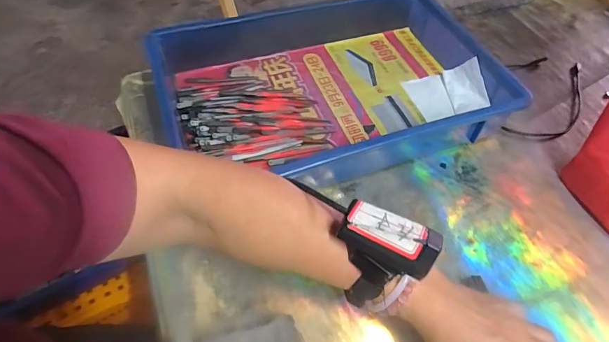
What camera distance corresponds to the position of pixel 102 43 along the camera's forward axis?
1565 mm

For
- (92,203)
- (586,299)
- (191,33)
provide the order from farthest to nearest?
(191,33), (586,299), (92,203)

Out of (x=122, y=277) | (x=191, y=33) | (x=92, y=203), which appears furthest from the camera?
(x=122, y=277)

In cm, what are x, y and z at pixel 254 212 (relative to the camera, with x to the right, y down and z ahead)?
(-3.5, 2.9, 27.9)

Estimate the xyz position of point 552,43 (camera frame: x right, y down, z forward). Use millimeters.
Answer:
(431, -221, 645)

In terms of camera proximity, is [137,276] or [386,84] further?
[137,276]

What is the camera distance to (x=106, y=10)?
162.1 cm

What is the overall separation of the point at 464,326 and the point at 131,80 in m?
0.542

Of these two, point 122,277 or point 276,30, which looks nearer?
point 276,30

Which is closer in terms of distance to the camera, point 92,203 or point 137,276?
point 92,203

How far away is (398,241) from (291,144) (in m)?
0.231

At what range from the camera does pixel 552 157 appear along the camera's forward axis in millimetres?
507

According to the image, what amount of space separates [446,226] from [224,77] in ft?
1.223

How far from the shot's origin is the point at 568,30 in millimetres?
679

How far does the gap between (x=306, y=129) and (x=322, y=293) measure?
207 mm

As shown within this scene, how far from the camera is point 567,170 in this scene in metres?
0.475

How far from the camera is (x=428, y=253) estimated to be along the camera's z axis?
26.5 centimetres

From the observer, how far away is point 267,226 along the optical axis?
0.929 ft

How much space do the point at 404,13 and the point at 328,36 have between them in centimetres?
13.1

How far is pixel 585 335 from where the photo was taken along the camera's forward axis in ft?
1.213

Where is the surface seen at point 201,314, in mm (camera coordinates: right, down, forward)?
(-101, 141, 397)

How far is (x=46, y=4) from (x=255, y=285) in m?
1.944

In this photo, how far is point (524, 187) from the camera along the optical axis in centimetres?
47.2
